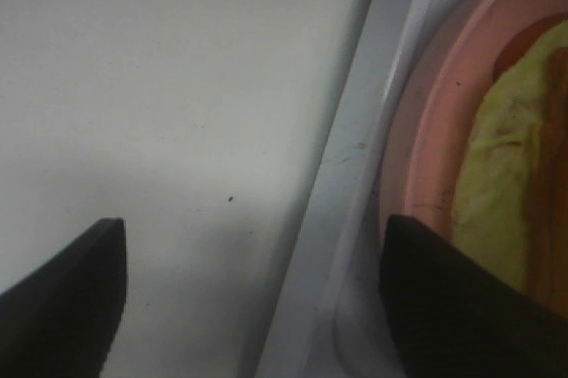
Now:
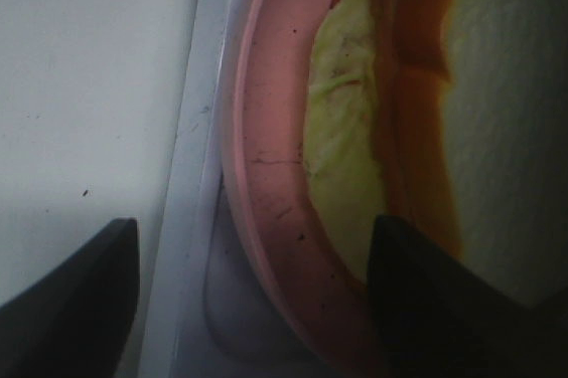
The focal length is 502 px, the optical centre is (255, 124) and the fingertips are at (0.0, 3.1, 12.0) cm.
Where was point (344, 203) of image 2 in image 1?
[485, 256]
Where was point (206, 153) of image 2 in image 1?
[357, 187]
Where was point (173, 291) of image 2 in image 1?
[307, 304]
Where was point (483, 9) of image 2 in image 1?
out of view
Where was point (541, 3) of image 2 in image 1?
out of view
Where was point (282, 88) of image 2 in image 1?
[438, 136]
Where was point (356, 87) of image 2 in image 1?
[516, 149]
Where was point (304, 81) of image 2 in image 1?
[462, 133]
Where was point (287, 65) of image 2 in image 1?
[446, 115]
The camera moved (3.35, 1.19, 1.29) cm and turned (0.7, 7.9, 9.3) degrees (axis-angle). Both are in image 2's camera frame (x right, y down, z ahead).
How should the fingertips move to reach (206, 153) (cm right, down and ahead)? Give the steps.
Match in image 1: (357, 187)
Lens distortion: small
With the camera's turn undone = (357, 187) rotated by (-0.7, -7.9, -9.3) degrees = (296, 180)
Disparity in x = 296 - 206 = 90 px
Pixels from centre = 296 - 255 = 41 px
Depth = (focal length * move right - pixels from centre * move ahead) / disparity = (502 * 3.35 - 41 * 1.29) / 90 = (1681.7 - 52.89) / 90 = 1628.81 / 90 = 18.1 cm
Right of the camera = (x - centre x) * depth / focal length = (206 - 255) * 18.1 / 502 = -1.8 cm
Down from the camera = (y - centre y) * depth / focal length = (153 - 124) * 18.1 / 502 = 1.0 cm
Offset = (right, down, depth) - fingertips = (-1.8, 1.0, 18.1) - (0.0, 3.1, 12.0) = (-1.8, -2.1, 6.1) cm
Would closing now pinch that exact spot? no
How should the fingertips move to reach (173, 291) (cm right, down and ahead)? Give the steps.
Match in image 1: (307, 304)
Lens distortion: small
With the camera's turn undone = (307, 304) rotated by (-0.7, -7.9, -9.3) degrees = (267, 304)
Disparity in x = 267 - 173 = 94 px
Pixels from centre = 267 - 255 = 12 px
Depth = (focal length * move right - pixels from centre * move ahead) / disparity = (502 * 3.35 - 12 * 1.29) / 94 = (1681.7 - 15.48) / 94 = 1666.22 / 94 = 17.7 cm
Right of the camera = (x - centre x) * depth / focal length = (173 - 255) * 17.7 / 502 = -2.9 cm
Down from the camera = (y - centre y) * depth / focal length = (291 - 124) * 17.7 / 502 = 5.9 cm
Offset = (right, down, depth) - fingertips = (-2.9, 5.9, 17.7) - (0.0, 3.1, 12.0) = (-2.9, 2.8, 5.7) cm
Would closing now pinch that exact spot? no
